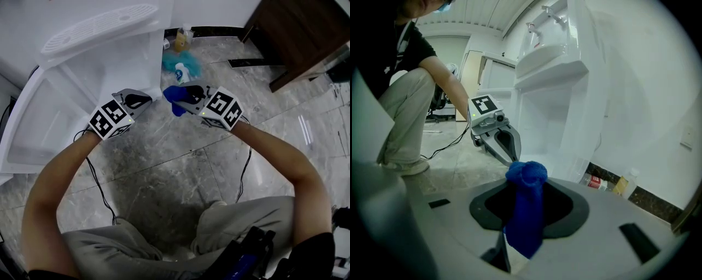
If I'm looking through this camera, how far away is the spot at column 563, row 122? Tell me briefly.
Estimated at 36.4 cm.
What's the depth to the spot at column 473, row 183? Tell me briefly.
Close to 27.5 cm.
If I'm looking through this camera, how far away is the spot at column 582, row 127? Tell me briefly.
Depth: 15.1 cm.
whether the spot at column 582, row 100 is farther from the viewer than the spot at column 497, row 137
no
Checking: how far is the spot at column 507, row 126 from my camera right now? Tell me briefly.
Around 22.4 cm.
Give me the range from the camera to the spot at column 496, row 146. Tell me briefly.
About 17.6 cm.
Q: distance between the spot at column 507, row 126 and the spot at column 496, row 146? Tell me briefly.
My estimate is 7.1 cm.
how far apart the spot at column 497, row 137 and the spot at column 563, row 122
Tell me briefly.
Straight line: 30.2 cm.
